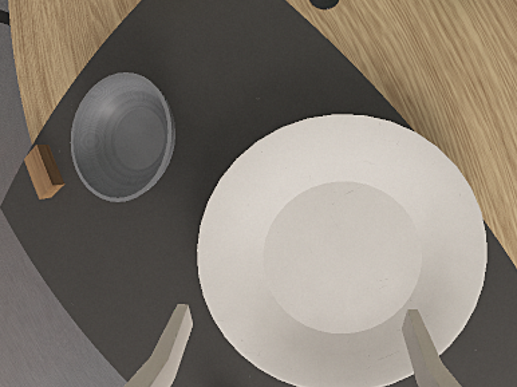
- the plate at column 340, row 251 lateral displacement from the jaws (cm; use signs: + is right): 2.9
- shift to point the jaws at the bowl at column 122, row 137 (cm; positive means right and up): [-14.6, 3.3]
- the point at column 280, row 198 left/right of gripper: left
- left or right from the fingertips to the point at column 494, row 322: right
